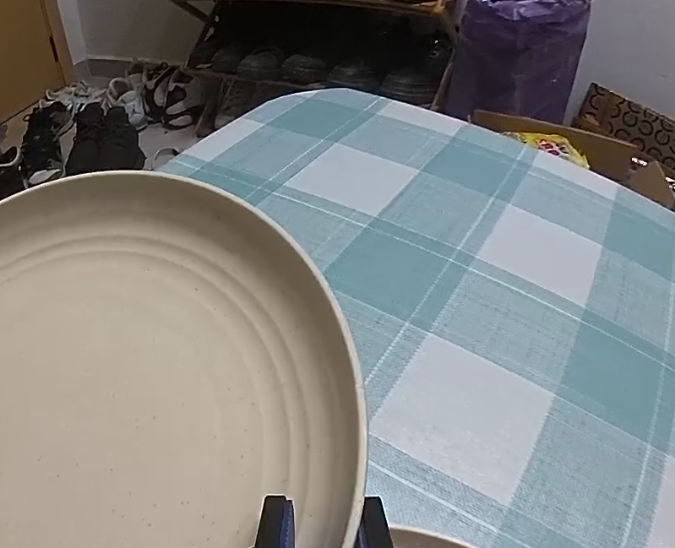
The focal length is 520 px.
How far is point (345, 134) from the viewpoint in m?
0.445

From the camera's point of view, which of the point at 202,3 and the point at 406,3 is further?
the point at 202,3

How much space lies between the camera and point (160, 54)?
163.6cm

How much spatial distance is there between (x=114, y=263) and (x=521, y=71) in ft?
2.562

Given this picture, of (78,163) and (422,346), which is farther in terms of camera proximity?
(78,163)

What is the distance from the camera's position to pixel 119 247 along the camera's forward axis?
0.584 ft

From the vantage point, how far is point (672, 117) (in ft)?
2.976

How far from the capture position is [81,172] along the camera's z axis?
1.227 m

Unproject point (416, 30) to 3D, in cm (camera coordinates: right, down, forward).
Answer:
(17.0, -54.1, 104.0)

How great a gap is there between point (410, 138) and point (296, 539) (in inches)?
15.11

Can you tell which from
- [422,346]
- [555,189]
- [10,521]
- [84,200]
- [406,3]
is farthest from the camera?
[406,3]

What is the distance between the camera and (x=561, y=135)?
0.811 meters

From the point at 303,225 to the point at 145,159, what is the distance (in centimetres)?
107.4

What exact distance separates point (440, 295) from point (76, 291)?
0.665ft

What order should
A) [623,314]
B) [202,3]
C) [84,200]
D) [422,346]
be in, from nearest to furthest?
[84,200]
[422,346]
[623,314]
[202,3]

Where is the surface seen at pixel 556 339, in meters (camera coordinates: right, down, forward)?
(0.127, 0.033, 0.281)

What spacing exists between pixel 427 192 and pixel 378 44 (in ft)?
2.664

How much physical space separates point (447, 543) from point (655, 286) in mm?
264

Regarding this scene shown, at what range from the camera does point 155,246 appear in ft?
0.582

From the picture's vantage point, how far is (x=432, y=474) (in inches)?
8.59

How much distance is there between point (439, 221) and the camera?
35.4 centimetres

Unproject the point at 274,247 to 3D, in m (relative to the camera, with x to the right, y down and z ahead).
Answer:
(-0.019, -0.008, 0.157)

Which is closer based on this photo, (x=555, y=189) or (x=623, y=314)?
(x=623, y=314)
